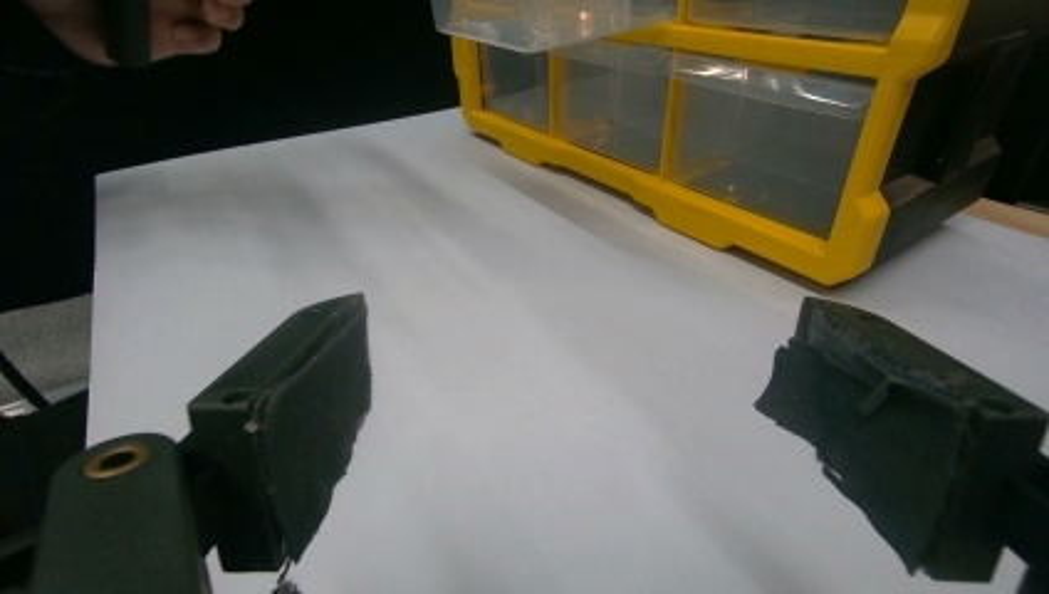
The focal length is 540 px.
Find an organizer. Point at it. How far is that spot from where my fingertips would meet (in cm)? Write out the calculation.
Where the fingertips would meet: at (565, 327), depth ≈ 11.2 cm
Organizer: at (780, 117), depth ≈ 27.9 cm
Ahead = object depth - fingertip depth = 27.9 - 11.2 = 16.7 cm
Right of the fingertips ≈ 12.5 cm
Down from the fingertips ≈ -10.0 cm
Distance = √(ahead² + right² + down²) = √(16.7² + 12.5² + (-10.0)²) = 23.1 cm
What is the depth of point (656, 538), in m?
0.174
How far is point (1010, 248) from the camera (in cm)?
31.5
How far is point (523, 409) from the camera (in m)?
0.225
